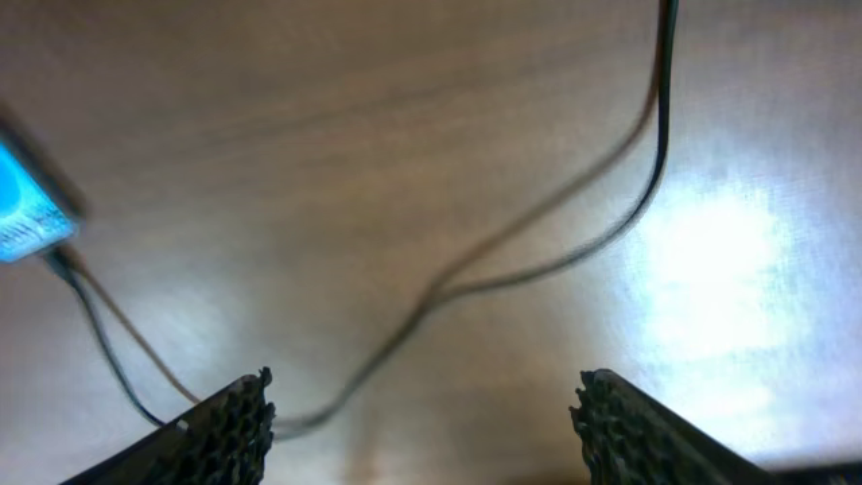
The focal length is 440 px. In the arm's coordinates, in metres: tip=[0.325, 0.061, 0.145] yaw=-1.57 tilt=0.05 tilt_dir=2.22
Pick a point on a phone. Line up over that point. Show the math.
Phone: at (37, 209)
Spot straight below the gripper: (441, 178)
Error right in the picture ≈ -0.230 m
Error up in the picture ≈ -0.020 m
Picture right, in the arm's axes = (cos(yaw), sin(yaw)) = (cos(-1.57), sin(-1.57)) = (0.001, -1.000)
Picture up, in the arm's axes = (-sin(yaw), cos(yaw)) = (1.000, 0.001)
Move = error right × picture right + error up × picture up = -0.230 × (0.001, -1.000) + (-0.020) × (1.000, 0.001) = (-0.020, 0.230) m
Goal = tip + move = (0.325, 0.061) + (-0.020, 0.230) = (0.305, 0.291) m
Distance to move = √((-0.020)² + 0.230²) = 0.231 m
Already lined up (within 0.02 m)? 0.231 ≥ 0.02, so no
